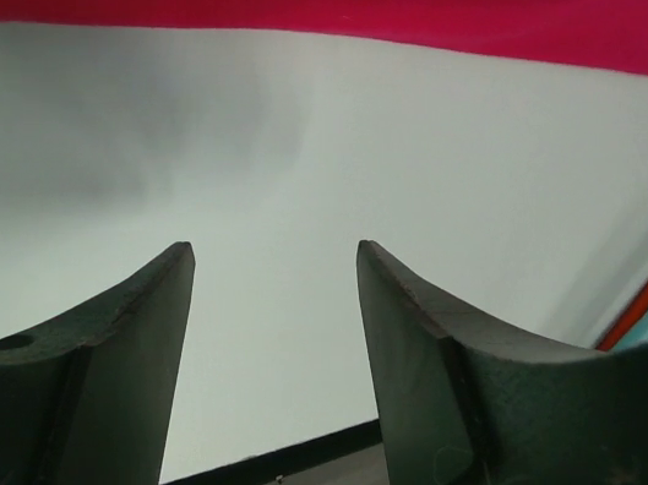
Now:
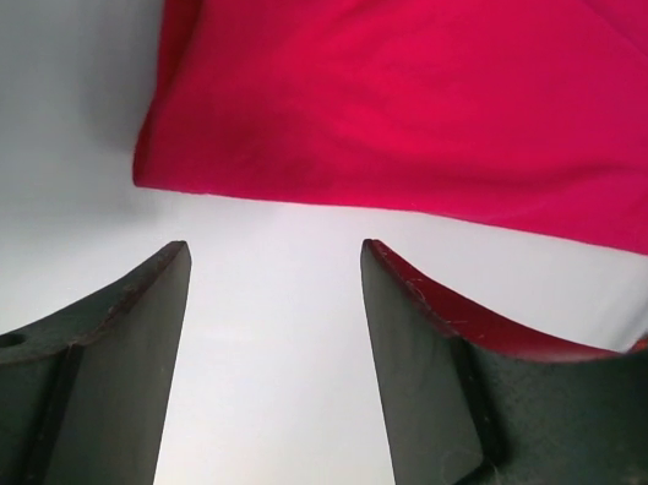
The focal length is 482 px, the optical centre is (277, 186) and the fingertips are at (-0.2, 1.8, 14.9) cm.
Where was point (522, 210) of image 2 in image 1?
[518, 29]
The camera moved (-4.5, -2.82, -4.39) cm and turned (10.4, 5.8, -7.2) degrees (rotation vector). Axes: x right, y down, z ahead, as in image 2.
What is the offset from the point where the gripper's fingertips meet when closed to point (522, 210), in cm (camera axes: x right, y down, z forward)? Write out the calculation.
In image 1: (518, 29)
Lens distortion: small
With the camera's turn undone = (518, 29) rotated by (-10.4, -5.8, 7.2) degrees = (464, 151)
Parallax in y = 151 − 210 = -59 px
Pixels from centre = 151 − 186 = -35 px
Depth = (focal length × move down − pixels from centre × move ahead) / parallax = (482 × (-2.82) − (-35) × (-4.39)) / (-59) = (-1359.24 − 153.65) / (-59) = -1512.89 / (-59) = 25.6 cm
Right of the camera = (x − centre x) × depth / focal length = (522 − 277) × 25.6 / 482 = 13.0 cm
Down from the camera = (y − centre y) × depth / focal length = (210 − 186) × 25.6 / 482 = 1.3 cm
From the fingertips = (right, down, depth) − fingertips = (13.0, 1.3, 25.6) − (-0.2, 1.8, 14.9) = (13.2, -0.5, 10.7) cm
Would closing now pinch that exact spot? no
